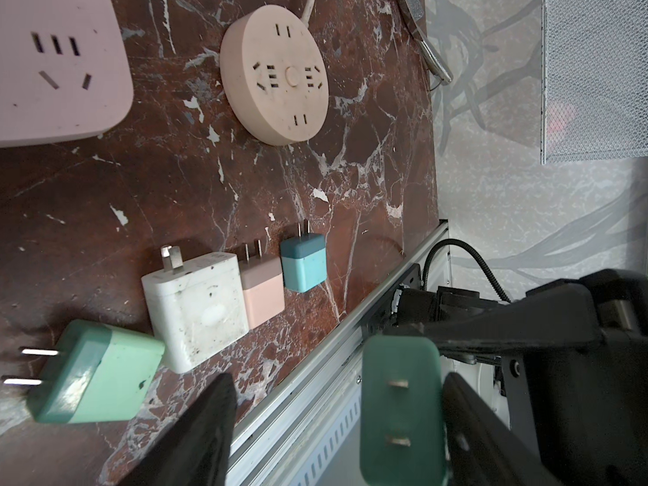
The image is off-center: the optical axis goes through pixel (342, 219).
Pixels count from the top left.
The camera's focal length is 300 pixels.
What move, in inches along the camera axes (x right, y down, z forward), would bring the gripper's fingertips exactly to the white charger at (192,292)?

(-3.6, -0.4, 3.6)

